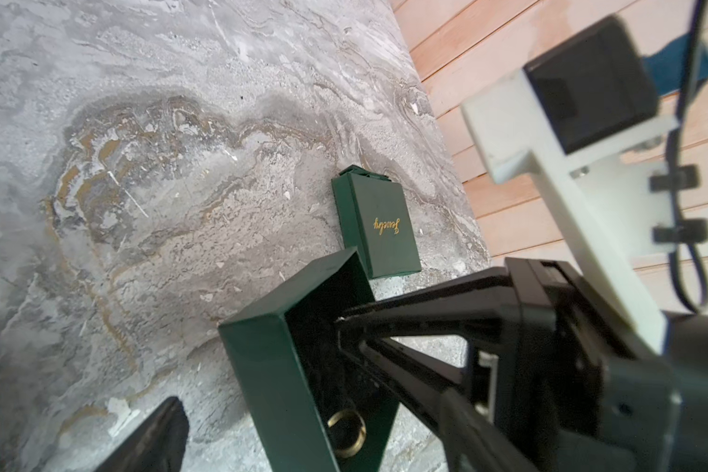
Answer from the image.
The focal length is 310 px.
Should the TCP slide left or right to align with the green box seen at column 374, row 219? Reply in plain English.

Relative to the end effector, the green box seen at column 374, row 219 falls on the right.

How much further along its pointing direction must the tool tip go to reach the level of the green box seen at column 374, row 219? No need to be exact. Reply in plain English.

Along where the gripper points, the separation between its tips and the green box seen at column 374, row 219 is 179 mm.

